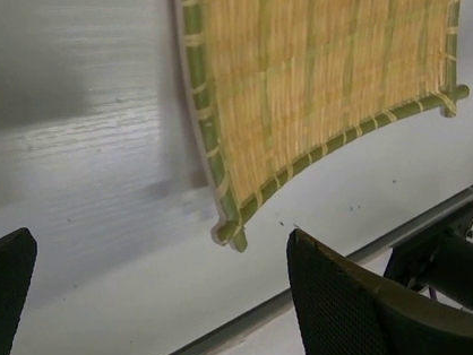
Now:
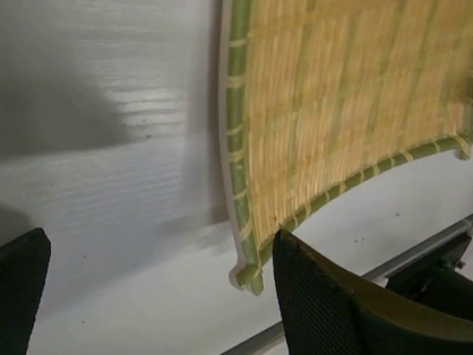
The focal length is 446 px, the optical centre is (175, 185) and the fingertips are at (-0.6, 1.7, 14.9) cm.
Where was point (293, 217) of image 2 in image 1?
[274, 178]
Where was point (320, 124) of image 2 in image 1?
[292, 85]
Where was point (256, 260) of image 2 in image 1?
[236, 217]
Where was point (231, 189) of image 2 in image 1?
[203, 147]
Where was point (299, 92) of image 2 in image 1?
[264, 52]
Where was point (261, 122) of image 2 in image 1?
[228, 82]
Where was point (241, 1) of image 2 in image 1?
out of view
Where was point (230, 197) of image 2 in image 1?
[203, 155]
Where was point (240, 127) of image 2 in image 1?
[204, 85]
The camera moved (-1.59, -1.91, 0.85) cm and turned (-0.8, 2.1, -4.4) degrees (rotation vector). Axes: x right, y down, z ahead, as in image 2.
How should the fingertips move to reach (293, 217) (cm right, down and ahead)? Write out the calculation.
In image 1: (274, 178)
Lens distortion: small
Corrected for the turn = (274, 178) rotated by (0.8, -2.1, 4.4) degrees = (257, 179)
Parallax in y = 179 - 217 = -38 px
Pixels from centre = 179 - 185 = -6 px
Depth = (focal length * move down - pixels from centre * move ahead) / parallax = (446 * (-1.91) - (-6) * 0.85) / (-38) = (-851.86 - (-5.1)) / (-38) = -846.76 / (-38) = 22.3 cm
Right of the camera = (x - centre x) * depth / focal length = (293 - 175) * 22.3 / 446 = 5.9 cm
Down from the camera = (y - centre y) * depth / focal length = (217 - 185) * 22.3 / 446 = 1.6 cm
Offset = (right, down, depth) - fingertips = (5.9, 1.6, 22.3) - (-0.6, 1.7, 14.9) = (6.5, -0.1, 7.4) cm
Is that point where the fingertips would close? no
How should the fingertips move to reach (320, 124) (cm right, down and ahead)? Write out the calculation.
In image 1: (292, 85)
Lens distortion: small
Corrected for the turn = (292, 85) rotated by (0.8, -2.1, 4.4) degrees = (283, 88)
Parallax in x = 283 - 320 = -37 px
Pixels from centre = 283 - 175 = 108 px
Depth = (focal length * move right - pixels from centre * move ahead) / parallax = (446 * (-1.59) - 108 * 0.85) / (-37) = (-709.14 - 91.8) / (-37) = -800.94 / (-37) = 21.6 cm
Right of the camera = (x - centre x) * depth / focal length = (320 - 175) * 21.6 / 446 = 7.0 cm
Down from the camera = (y - centre y) * depth / focal length = (124 - 185) * 21.6 / 446 = -3.0 cm
Offset = (right, down, depth) - fingertips = (7.0, -3.0, 21.6) - (-0.6, 1.7, 14.9) = (7.6, -4.7, 6.7) cm
Is that point where the fingertips would close? no
